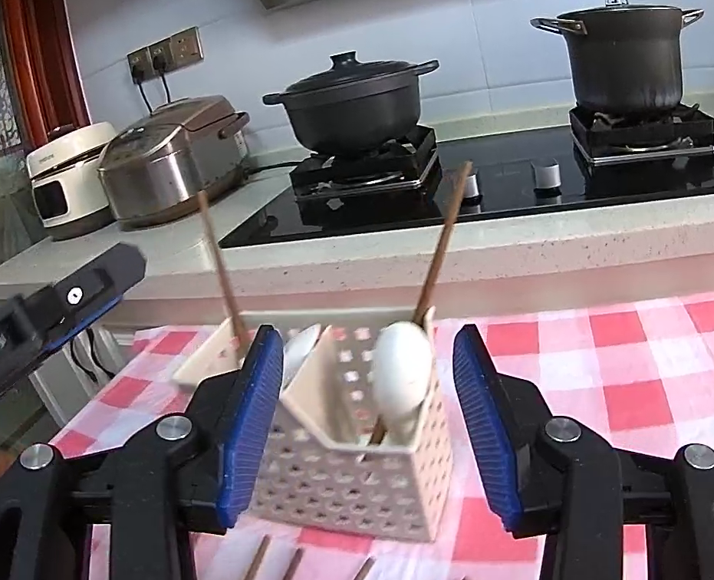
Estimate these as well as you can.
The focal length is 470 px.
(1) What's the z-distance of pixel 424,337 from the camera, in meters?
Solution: 0.275 meters from the camera.
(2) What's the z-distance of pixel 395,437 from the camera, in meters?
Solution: 0.283 meters from the camera.
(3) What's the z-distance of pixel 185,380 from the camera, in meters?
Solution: 0.274 meters from the camera.
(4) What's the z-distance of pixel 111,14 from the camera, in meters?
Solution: 1.056 meters from the camera.
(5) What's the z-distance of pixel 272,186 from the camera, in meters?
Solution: 0.930 meters from the camera.
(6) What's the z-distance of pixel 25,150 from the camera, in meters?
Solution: 1.157 meters from the camera.
